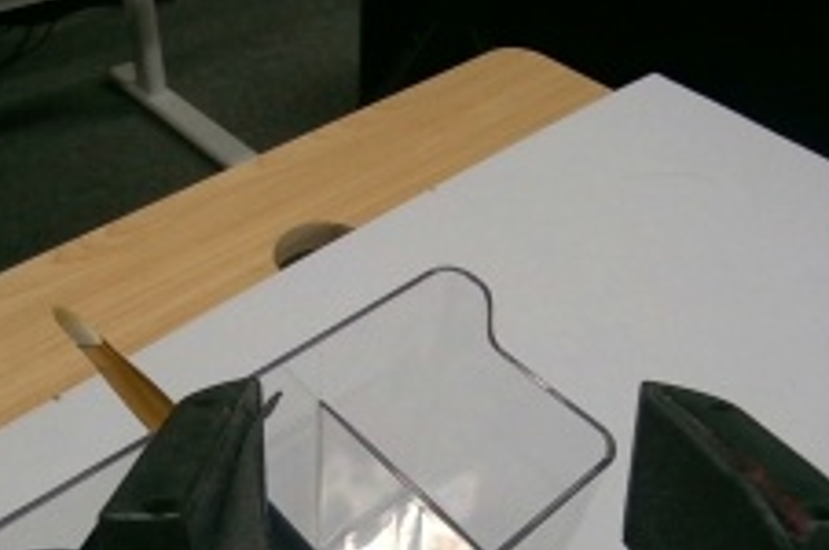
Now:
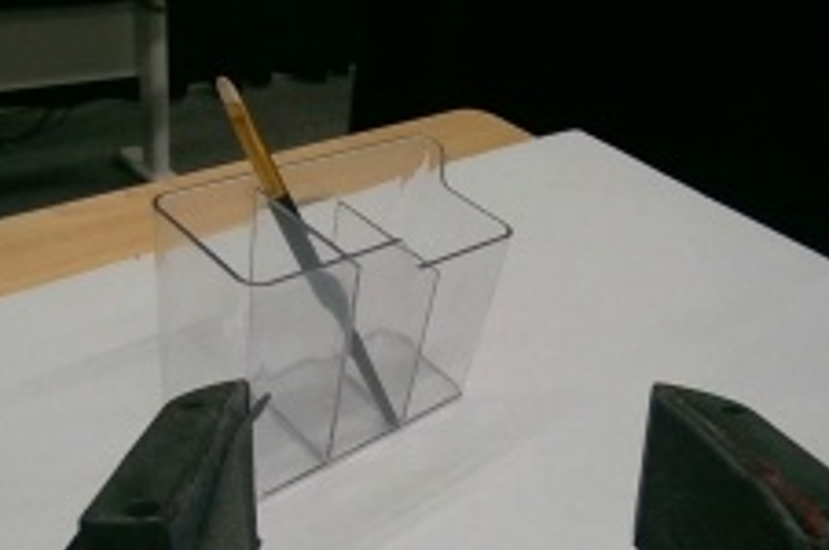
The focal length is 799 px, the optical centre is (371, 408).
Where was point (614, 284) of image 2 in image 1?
[738, 348]
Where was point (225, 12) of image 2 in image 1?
out of view
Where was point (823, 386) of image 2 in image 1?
out of view
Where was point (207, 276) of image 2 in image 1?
out of view
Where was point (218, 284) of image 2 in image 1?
out of view
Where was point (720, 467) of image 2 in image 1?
on the gripper
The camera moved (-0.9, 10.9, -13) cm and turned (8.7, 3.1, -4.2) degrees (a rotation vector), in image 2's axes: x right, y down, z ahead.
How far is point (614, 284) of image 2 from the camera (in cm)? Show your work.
Match in image 1: (738, 348)
Lens distortion: small
Corrected for the turn = (738, 348) rotated by (-8.7, -3.1, 4.2) degrees = (687, 494)
Parallax in y = 494 - 284 = 210 px
Pixels from centre = 494 - 408 = 86 px
Depth = (focal length * move down - pixels from centre * move ahead) / parallax = (799 * 10.9 - 86 * (-13)) / 210 = (8709.1 - (-1118)) / 210 = 9827.1 / 210 = 46.8 cm
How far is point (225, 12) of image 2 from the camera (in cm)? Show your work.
Match in image 1: out of view, so can't triangulate
Depth by eye ~ 215.2 cm
